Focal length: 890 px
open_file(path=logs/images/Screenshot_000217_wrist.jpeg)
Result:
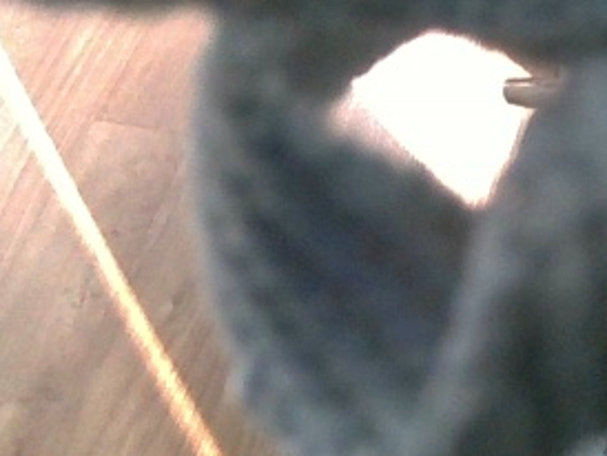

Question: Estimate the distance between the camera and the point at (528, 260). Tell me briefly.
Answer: About 5.7 centimeters from the camera.

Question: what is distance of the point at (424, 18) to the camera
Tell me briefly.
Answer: About 6.1 centimeters.

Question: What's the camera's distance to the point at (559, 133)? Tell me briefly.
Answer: I'd estimate 5.8 centimeters.

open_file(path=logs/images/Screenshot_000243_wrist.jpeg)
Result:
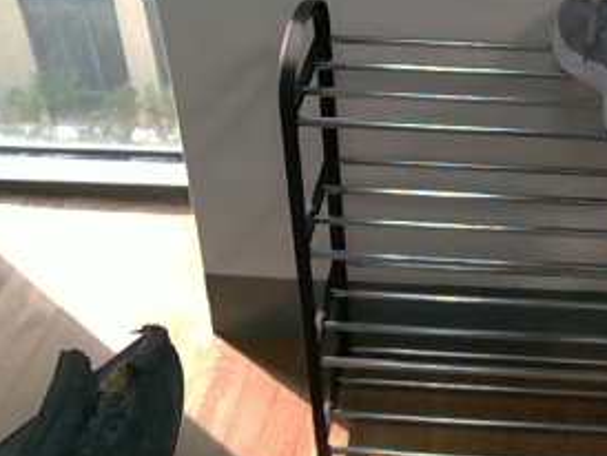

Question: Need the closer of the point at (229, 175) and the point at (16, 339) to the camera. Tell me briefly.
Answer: The point at (229, 175) is closest.

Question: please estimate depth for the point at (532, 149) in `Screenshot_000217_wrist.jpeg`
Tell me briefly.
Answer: Roughly 5.8 centimeters from the viewpoint.

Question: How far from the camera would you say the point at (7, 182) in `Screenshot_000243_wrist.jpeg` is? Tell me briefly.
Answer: Close to 166.2 centimeters.

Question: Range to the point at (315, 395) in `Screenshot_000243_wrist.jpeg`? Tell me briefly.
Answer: I'd estimate 106.2 centimeters.

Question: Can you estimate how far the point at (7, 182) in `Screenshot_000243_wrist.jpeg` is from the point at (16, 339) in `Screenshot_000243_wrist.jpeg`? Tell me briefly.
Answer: I'd say 41.8 centimeters.

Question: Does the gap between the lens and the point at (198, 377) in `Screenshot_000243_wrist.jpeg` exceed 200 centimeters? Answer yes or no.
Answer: No.

